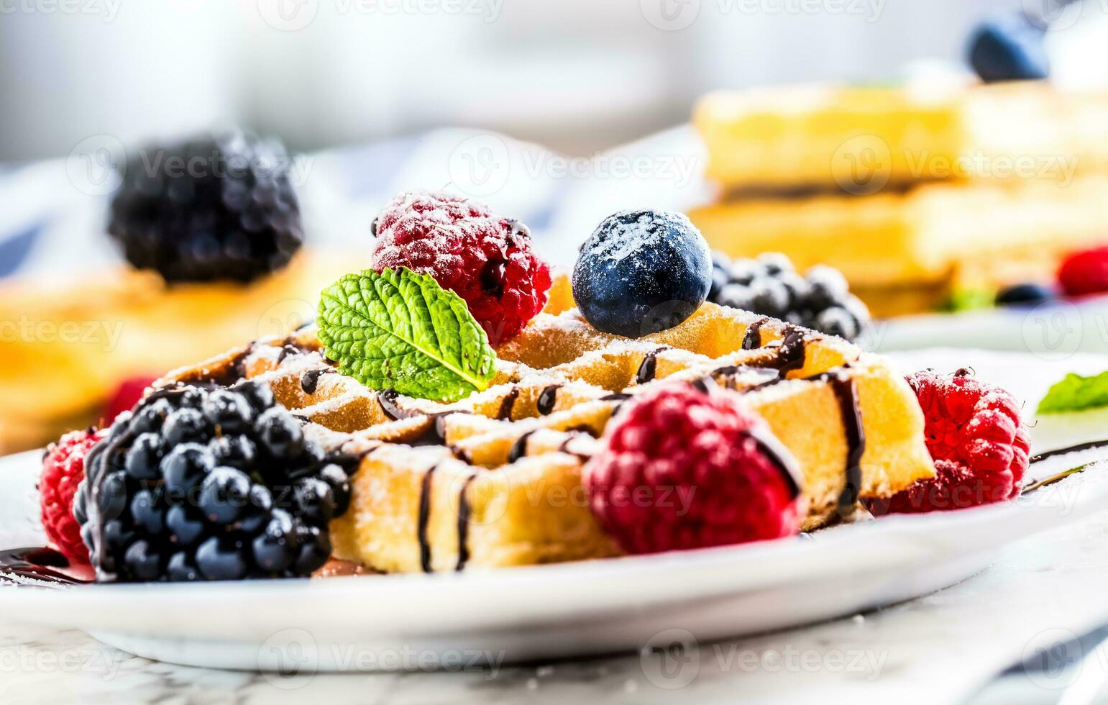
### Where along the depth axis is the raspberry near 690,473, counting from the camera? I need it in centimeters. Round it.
around 17 cm

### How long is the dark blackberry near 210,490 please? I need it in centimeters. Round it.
around 3 cm

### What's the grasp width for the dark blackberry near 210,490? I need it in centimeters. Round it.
around 2 cm

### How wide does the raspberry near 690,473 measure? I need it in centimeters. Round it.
around 2 cm

